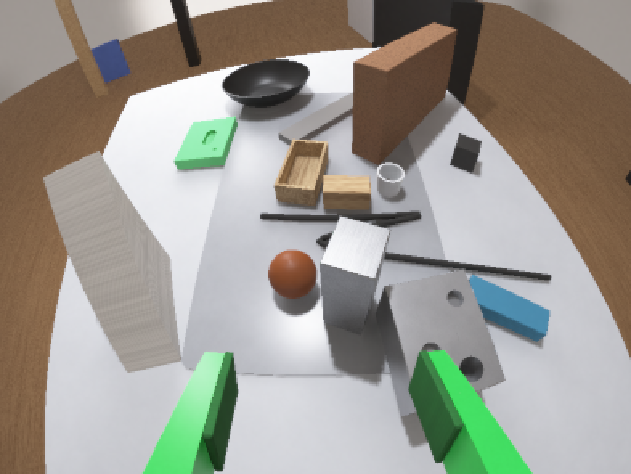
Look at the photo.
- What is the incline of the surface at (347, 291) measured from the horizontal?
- Roughly 90°
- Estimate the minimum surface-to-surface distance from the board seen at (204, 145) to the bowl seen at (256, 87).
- Roughly 1 inch
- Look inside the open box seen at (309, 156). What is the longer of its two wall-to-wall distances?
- Roughly 3 inches
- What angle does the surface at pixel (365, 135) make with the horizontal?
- Roughly 90°
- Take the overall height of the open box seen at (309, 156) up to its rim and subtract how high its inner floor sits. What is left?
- Roughly 1 inch
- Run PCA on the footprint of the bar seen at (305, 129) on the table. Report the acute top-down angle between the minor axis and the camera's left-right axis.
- Roughly 49°
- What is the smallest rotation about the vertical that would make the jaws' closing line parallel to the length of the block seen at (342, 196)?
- Roughly 5°
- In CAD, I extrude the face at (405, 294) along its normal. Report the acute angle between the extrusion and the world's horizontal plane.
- Roughly 90°
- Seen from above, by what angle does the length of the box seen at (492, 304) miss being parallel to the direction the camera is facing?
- Roughly 56°
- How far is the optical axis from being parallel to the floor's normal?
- Roughly 36°
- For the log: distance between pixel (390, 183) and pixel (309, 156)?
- Roughly 5 inches
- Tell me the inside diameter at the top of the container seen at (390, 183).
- Roughly 1 inch
